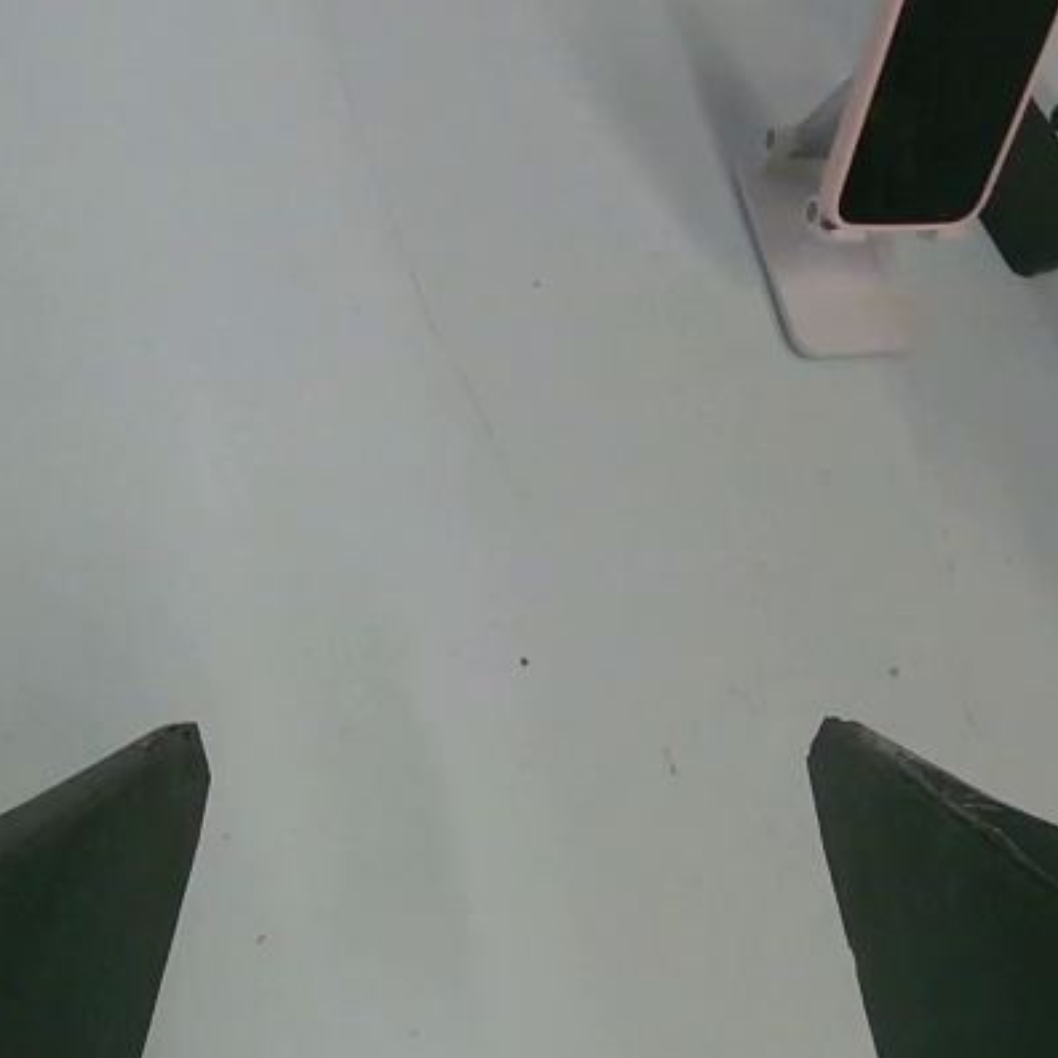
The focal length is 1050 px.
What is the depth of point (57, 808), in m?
0.110
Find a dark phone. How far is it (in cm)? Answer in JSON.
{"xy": [976, 20], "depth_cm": 37.3}
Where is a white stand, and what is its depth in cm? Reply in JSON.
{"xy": [834, 287], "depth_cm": 46.4}
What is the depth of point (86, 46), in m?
0.417
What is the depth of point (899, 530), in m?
0.436
